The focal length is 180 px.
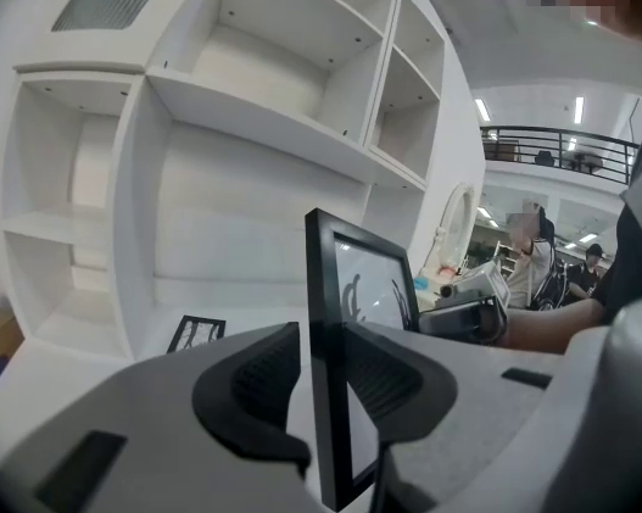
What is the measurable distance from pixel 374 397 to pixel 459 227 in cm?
184.2

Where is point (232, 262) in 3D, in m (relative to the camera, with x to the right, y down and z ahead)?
(-0.273, 0.022, 0.538)

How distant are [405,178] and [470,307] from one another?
0.378 metres

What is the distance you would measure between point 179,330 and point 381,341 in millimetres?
479

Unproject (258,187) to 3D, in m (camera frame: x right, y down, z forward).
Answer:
(-0.185, -0.202, 0.503)

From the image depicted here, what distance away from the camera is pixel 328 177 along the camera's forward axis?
1.974 ft

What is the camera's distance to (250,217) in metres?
0.523

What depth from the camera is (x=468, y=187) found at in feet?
3.866

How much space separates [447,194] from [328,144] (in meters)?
1.152

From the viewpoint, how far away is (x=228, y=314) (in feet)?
1.691

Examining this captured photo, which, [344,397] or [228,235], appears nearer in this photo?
[344,397]

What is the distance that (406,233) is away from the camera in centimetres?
56.6

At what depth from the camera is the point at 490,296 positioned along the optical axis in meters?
0.190

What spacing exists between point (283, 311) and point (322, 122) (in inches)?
24.38

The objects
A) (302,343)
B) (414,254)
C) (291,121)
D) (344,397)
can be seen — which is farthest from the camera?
(414,254)

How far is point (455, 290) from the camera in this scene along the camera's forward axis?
0.804 feet

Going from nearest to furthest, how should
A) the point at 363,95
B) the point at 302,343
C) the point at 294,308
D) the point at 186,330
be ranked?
the point at 363,95 < the point at 186,330 < the point at 302,343 < the point at 294,308

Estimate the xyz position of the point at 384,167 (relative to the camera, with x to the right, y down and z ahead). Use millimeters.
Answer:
(156, -216, 404)

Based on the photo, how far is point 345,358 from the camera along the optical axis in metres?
0.108

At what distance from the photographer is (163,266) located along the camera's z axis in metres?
0.439

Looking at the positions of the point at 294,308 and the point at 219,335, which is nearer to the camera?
the point at 219,335

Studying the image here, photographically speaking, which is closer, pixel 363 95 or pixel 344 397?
pixel 344 397

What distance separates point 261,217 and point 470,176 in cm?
179.5
